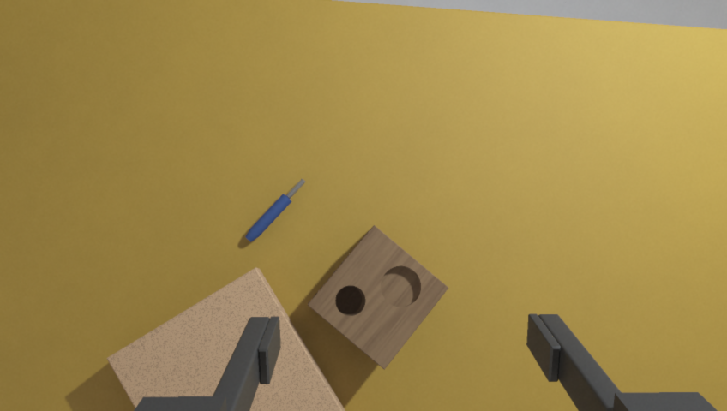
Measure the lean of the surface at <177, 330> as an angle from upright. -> 90°
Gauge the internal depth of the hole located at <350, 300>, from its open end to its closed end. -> 3cm
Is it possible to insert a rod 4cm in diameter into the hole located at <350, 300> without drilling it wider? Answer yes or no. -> no
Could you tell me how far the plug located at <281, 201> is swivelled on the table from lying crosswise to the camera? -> 48°
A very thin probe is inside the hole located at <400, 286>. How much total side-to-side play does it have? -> 3cm
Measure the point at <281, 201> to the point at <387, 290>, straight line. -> 10cm
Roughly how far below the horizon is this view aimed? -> 80°
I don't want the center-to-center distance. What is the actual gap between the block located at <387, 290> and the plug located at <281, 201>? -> 6cm
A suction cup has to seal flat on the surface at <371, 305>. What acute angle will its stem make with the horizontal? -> 90°
